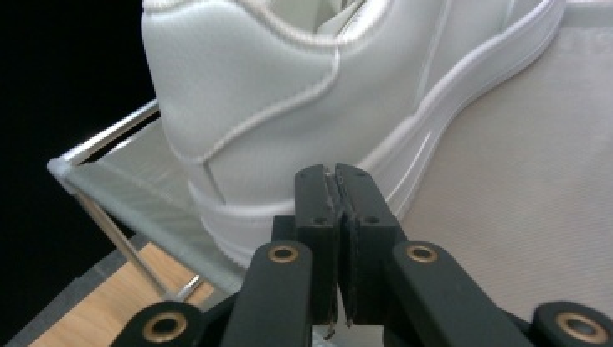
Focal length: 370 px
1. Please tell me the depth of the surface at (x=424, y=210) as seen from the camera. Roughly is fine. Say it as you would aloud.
Fourteen centimetres
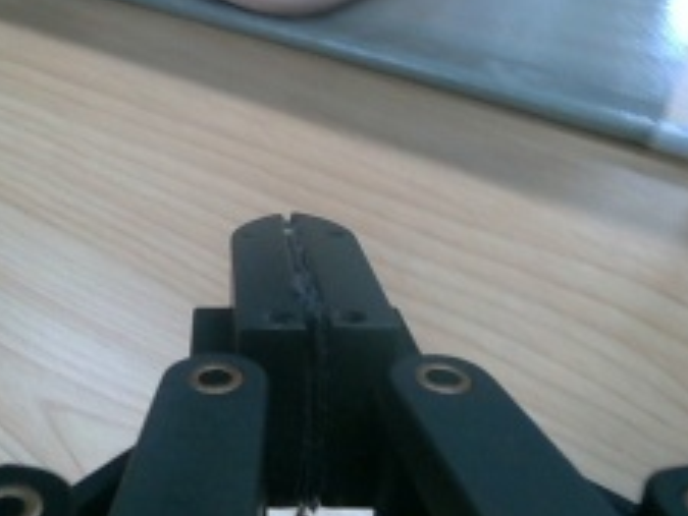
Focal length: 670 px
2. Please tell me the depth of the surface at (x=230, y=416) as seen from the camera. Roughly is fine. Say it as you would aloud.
Seven centimetres
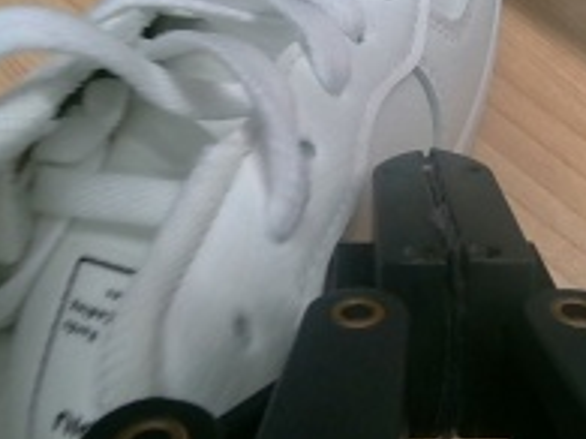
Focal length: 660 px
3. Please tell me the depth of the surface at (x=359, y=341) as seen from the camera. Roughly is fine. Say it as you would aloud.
Seven centimetres
